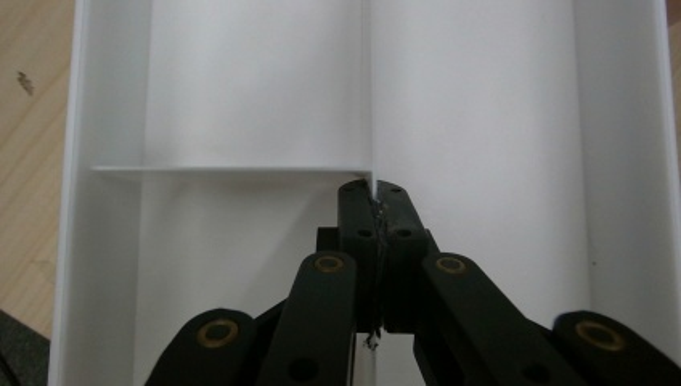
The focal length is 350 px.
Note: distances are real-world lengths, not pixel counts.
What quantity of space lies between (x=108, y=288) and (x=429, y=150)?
0.151m

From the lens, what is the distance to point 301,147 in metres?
0.172

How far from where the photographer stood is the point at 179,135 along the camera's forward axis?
17.2 centimetres

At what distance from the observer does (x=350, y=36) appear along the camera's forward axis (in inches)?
7.04

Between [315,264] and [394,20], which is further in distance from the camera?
[394,20]

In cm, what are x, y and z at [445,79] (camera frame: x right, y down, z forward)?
(5.4, -5.7, 17.6)

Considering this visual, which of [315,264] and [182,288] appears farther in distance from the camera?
[182,288]

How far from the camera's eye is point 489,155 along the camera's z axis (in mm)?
172

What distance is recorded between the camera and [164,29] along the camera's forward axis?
0.178 meters

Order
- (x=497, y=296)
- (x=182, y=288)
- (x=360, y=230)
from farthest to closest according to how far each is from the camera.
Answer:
(x=182, y=288)
(x=360, y=230)
(x=497, y=296)

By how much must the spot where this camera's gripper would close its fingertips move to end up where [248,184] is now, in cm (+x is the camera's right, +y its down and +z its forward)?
(-5.4, -1.1, 5.5)

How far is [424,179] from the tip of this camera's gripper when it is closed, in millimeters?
68

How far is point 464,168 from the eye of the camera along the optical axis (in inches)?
6.75

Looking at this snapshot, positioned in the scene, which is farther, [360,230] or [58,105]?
[58,105]

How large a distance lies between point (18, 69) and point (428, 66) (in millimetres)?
232

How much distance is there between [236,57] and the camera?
0.581 ft

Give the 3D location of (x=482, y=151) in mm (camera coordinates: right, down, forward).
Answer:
(71, -20, 172)

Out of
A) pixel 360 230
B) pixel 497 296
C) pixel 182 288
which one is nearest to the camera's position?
pixel 497 296

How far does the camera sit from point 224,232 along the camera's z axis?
0.544 feet

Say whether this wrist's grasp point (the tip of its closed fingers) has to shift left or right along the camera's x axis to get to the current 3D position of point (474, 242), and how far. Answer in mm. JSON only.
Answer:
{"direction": "right", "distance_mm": 55}

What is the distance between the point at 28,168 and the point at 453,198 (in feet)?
0.766

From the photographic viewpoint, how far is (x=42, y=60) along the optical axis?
0.660 feet

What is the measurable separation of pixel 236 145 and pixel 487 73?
13.2 centimetres

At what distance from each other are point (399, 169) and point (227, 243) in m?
0.090

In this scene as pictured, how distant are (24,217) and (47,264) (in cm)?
2.9

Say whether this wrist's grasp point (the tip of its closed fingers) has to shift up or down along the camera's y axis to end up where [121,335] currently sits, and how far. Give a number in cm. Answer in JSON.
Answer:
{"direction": "down", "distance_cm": 5.4}

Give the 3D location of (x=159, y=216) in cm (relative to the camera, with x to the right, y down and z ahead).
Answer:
(-8.6, 1.1, 16.6)
